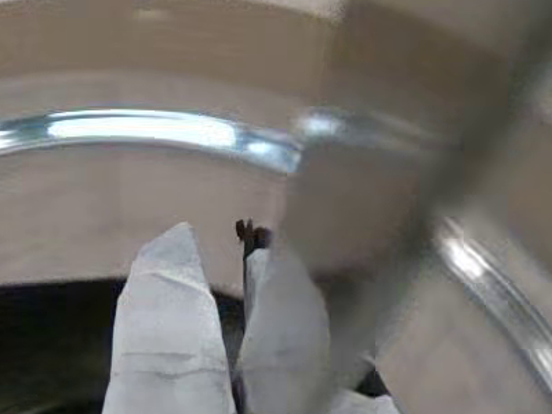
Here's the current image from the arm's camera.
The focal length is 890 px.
Q: Where along the depth axis is the spot at (503, 378), counting from the camera? Tell me briefly.
A: Maybe 205 millimeters.
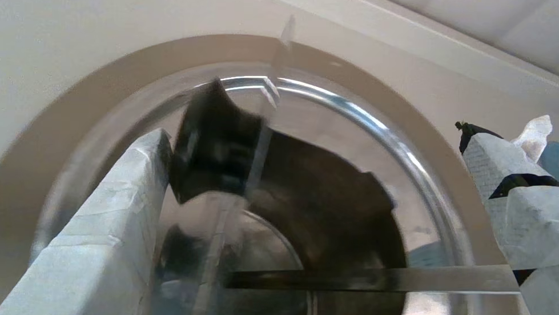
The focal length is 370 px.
Q: Where along the depth axis is the lid at (324, 118), counting from the camera? Tell me briefly.
A: Maybe 249 millimeters.
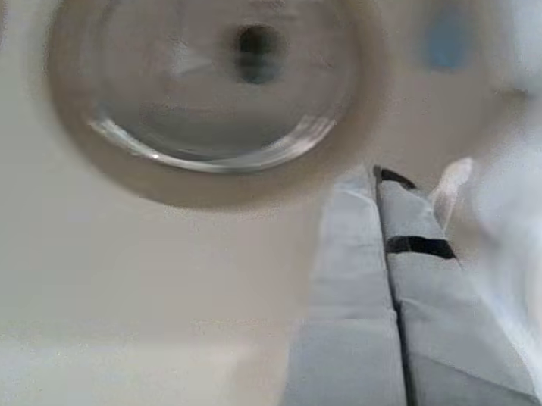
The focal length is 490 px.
Q: Where along the depth axis is the stainless lid at (212, 60), counting from the camera? Tell me briefly.
A: Maybe 470 millimeters.
